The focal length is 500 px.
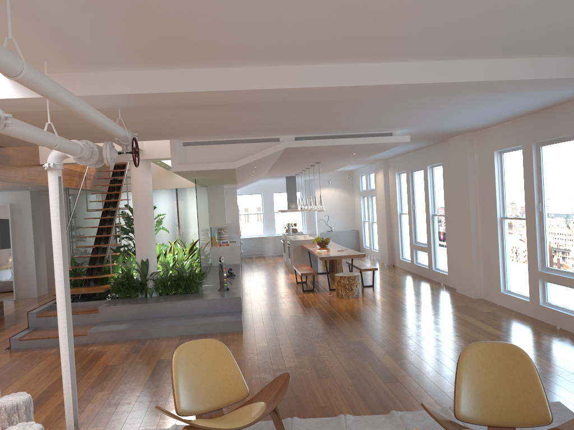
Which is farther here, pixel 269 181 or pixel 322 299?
pixel 269 181

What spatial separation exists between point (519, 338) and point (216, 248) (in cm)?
742

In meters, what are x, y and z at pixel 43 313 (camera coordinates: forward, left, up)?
(7.38, 3.61, -1.47)

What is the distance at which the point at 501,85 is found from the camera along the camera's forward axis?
4.24 meters

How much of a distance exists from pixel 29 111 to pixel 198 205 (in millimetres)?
5032

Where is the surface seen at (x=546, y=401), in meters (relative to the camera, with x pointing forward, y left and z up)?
(2.98, -1.55, -1.12)

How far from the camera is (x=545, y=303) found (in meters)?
6.51

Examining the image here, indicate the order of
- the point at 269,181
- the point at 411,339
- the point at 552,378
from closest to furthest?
the point at 552,378, the point at 411,339, the point at 269,181

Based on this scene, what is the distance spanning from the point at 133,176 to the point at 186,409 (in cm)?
526

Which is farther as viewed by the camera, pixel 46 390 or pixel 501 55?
pixel 46 390

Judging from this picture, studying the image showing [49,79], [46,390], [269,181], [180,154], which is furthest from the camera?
[269,181]

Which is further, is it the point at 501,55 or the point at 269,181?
the point at 269,181

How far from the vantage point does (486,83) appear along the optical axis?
4120mm

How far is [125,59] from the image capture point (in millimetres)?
3454

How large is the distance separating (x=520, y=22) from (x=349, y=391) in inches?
128

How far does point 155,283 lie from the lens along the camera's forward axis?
800cm

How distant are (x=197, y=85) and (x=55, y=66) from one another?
1.00m

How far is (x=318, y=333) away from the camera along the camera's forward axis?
6546 mm

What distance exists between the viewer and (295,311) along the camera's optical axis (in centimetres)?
795

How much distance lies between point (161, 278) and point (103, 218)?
2361 millimetres

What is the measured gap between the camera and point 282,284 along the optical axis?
10692 millimetres

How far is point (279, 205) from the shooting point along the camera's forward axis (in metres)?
17.1

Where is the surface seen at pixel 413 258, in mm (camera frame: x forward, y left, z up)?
(11231, -2869, -981)
